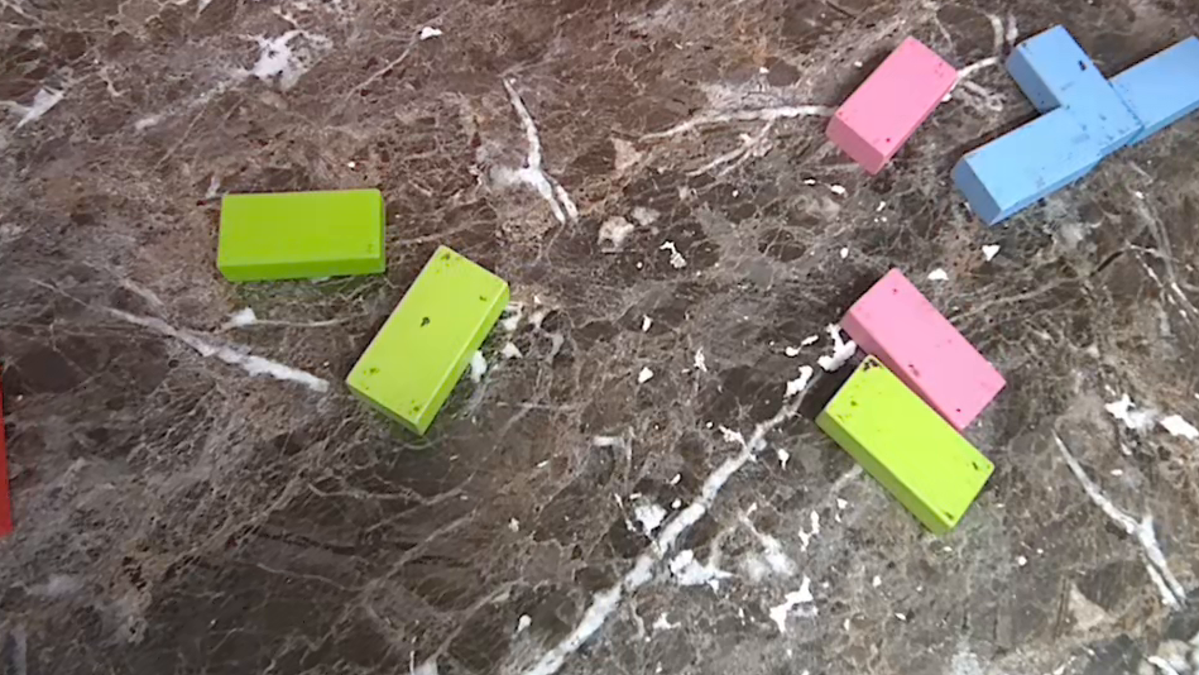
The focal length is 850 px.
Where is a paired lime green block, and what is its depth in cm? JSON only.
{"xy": [882, 424], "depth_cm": 31.6}
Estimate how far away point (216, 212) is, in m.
0.333
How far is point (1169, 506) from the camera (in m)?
0.335
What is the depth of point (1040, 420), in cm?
34.3
